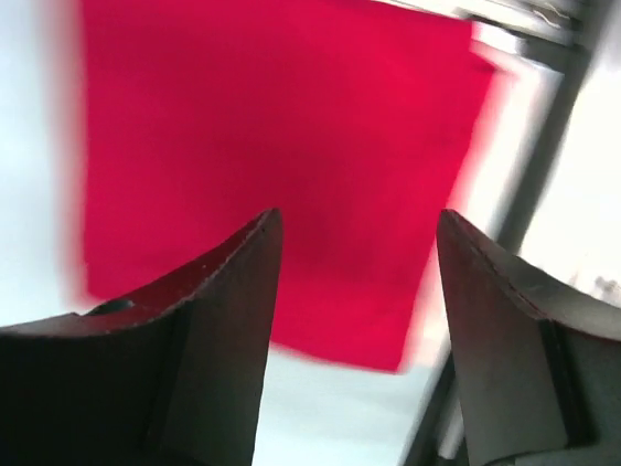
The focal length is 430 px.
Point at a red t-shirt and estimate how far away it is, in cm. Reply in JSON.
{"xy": [276, 130], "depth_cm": 28.2}
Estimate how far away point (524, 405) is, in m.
0.076
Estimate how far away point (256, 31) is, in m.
0.267
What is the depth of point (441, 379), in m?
0.335
